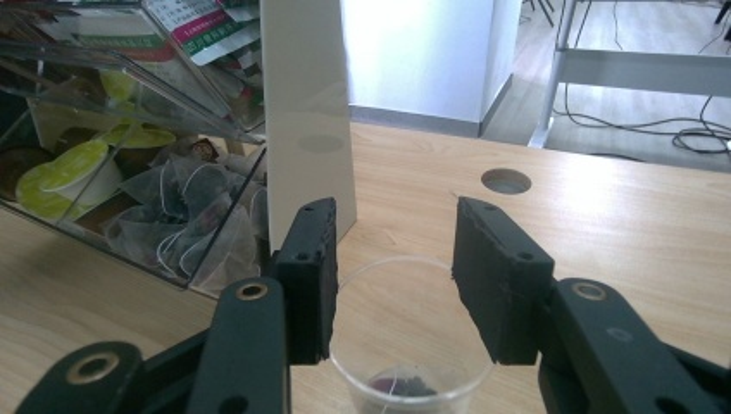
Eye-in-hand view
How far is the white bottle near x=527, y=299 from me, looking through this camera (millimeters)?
no white bottle in this image
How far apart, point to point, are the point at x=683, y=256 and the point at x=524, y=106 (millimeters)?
1902 mm
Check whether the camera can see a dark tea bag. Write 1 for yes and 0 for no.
1
